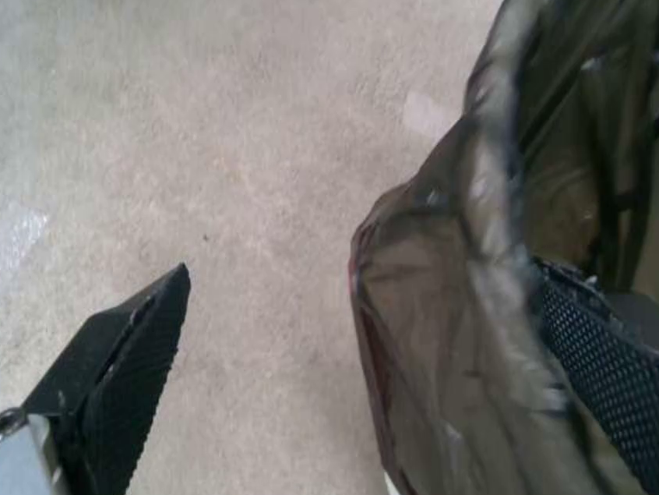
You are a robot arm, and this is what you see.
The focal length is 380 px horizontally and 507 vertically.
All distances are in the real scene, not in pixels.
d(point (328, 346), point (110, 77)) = 31.6 cm.
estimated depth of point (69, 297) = 30.7 cm.
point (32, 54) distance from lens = 40.1 cm.
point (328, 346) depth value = 31.4 cm.
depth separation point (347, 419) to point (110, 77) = 10.6 cm.
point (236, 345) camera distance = 30.6 cm.
